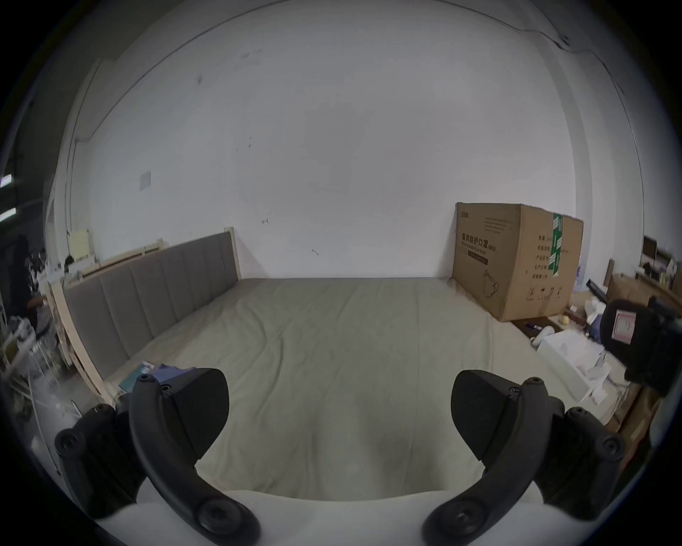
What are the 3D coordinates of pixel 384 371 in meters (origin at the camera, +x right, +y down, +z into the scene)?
(0.121, 0.275, 0.520)

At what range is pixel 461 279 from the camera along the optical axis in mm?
1113

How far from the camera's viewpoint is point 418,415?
369 mm

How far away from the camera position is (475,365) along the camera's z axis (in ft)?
1.590

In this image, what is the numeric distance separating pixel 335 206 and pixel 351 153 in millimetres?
350

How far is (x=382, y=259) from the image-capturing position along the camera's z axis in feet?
4.208

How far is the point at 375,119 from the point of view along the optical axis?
39.71 inches

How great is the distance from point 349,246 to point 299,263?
358 mm

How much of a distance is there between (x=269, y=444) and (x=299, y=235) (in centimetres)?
115.9

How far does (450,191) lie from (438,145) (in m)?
0.315

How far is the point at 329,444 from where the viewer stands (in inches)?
12.38

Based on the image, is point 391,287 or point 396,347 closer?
point 396,347

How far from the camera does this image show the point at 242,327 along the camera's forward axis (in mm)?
745

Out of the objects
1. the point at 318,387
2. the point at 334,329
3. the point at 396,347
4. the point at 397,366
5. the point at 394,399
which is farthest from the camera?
the point at 334,329

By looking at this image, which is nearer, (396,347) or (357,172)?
(396,347)

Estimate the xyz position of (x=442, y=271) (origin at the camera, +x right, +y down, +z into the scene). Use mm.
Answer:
(683, -17, 1265)

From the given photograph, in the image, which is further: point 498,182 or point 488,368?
point 498,182

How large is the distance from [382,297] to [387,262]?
1.196 feet

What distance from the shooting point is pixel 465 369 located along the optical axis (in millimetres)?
480

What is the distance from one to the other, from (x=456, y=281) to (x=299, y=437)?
4.000ft

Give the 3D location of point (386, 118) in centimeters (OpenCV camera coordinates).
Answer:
(28.1, -96.5, 99.8)

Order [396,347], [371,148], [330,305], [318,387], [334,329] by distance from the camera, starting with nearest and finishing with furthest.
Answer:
1. [318,387]
2. [396,347]
3. [334,329]
4. [330,305]
5. [371,148]

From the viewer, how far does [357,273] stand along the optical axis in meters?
1.324
